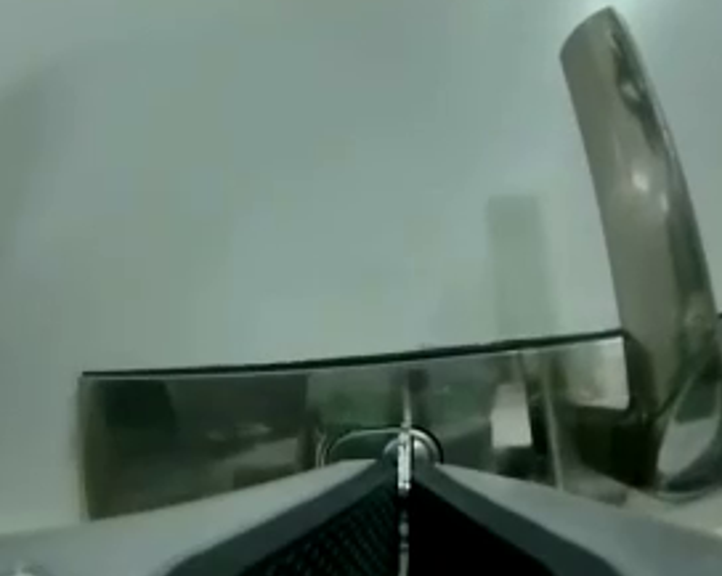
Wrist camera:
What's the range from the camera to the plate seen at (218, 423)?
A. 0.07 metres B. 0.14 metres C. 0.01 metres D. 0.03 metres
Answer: B.
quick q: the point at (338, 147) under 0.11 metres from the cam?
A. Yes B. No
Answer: B.
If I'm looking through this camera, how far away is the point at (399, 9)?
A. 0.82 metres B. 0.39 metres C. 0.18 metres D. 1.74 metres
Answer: C.
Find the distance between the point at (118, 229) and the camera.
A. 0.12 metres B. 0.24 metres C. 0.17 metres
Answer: C.
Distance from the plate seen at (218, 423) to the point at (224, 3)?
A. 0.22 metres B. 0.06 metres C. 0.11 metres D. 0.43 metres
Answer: A.
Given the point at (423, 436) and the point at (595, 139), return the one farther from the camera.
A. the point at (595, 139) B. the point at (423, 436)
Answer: B.
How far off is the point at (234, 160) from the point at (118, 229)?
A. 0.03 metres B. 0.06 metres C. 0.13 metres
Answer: B.
